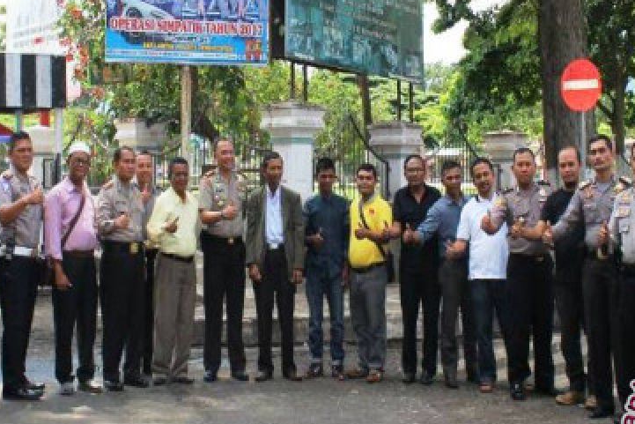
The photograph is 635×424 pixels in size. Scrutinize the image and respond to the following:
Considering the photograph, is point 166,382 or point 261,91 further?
point 261,91

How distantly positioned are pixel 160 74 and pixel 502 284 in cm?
885

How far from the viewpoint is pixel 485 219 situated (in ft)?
25.0

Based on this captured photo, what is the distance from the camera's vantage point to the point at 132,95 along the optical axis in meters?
15.8

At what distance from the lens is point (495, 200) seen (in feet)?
25.7

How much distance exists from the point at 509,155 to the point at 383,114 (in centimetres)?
3391

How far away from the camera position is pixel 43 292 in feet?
43.4

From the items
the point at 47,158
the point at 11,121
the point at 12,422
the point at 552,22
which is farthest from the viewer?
the point at 11,121

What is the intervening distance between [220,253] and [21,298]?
65.2 inches

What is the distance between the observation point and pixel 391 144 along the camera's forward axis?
14052 millimetres

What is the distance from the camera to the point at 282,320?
8.48 m

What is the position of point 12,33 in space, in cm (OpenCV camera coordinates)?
(-664, -387, 2226)

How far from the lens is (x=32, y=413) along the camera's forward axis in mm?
6973

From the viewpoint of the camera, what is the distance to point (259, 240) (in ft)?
27.7

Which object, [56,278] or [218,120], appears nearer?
[56,278]

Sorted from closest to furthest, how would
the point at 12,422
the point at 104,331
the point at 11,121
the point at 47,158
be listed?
1. the point at 12,422
2. the point at 104,331
3. the point at 47,158
4. the point at 11,121

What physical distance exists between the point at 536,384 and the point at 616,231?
1.67m

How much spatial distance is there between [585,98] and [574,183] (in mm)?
3759

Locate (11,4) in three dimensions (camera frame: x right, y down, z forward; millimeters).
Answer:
(-6761, -4564, 22521)

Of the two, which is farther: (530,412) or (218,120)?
(218,120)

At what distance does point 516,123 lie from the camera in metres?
37.7

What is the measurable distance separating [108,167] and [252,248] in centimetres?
784

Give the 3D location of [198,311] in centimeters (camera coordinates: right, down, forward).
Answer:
(-126, 105, 1093)
